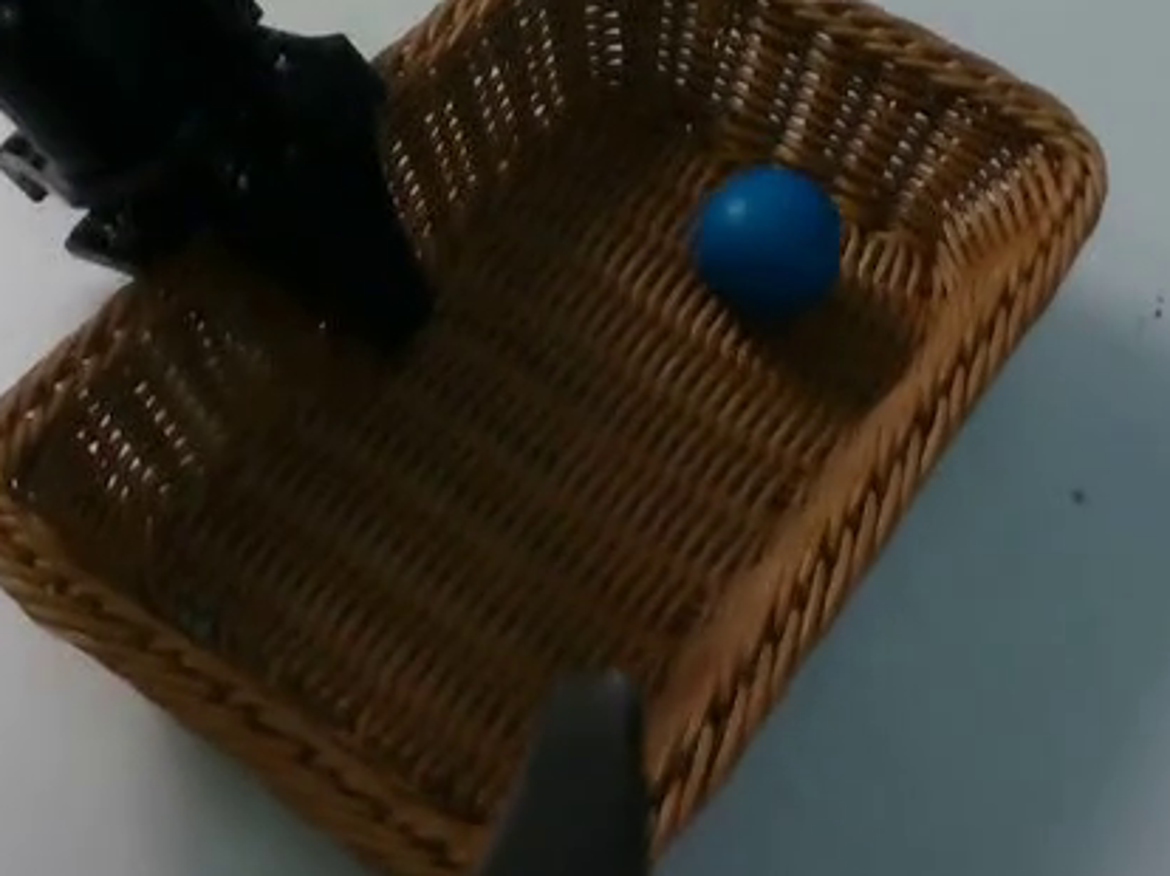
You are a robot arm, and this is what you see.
Width of the ball greater than 2 cm?
A. No B. Yes
=> B
What's the 3D distance the basket seen at x=1032, y=210 to the ball seen at x=770, y=233?
A. 14 cm B. 4 cm C. 8 cm
=> C
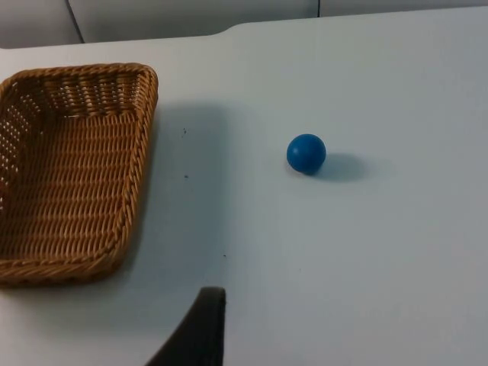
Width of the small blue ball greater than 5.8 cm?
A. Yes B. No
=> B
